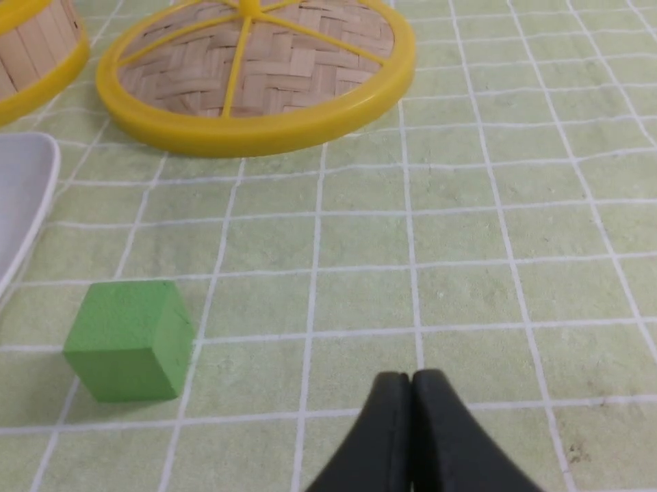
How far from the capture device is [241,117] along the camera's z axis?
0.391 m

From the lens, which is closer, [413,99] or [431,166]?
[431,166]

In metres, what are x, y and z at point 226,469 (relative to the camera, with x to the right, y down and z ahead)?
(-0.038, 0.084, 0.237)

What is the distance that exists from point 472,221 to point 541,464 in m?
0.138

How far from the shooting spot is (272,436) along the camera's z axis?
24.4 centimetres

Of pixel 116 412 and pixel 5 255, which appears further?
pixel 5 255

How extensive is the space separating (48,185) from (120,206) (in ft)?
0.124

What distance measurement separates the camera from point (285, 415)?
25.1 centimetres

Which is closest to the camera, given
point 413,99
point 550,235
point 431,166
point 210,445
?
point 210,445

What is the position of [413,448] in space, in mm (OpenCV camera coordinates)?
(13, 31, 94)

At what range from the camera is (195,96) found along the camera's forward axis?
40.6cm

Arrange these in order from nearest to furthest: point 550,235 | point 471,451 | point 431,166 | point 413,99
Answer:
point 471,451 → point 550,235 → point 431,166 → point 413,99

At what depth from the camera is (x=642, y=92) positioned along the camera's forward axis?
40.0 cm

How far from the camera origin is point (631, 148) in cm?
35.6

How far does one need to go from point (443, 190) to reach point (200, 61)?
0.192 m

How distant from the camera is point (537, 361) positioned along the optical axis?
0.836ft

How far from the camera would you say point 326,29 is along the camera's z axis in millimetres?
445

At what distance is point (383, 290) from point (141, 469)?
5.01 inches

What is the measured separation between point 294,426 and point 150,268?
0.124 metres

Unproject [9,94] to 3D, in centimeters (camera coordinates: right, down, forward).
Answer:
(-21.3, -10.2, 44.1)

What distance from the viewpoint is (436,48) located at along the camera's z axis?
1.557 feet

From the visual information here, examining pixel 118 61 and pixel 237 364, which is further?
pixel 118 61

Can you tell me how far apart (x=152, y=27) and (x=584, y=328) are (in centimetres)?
38.8
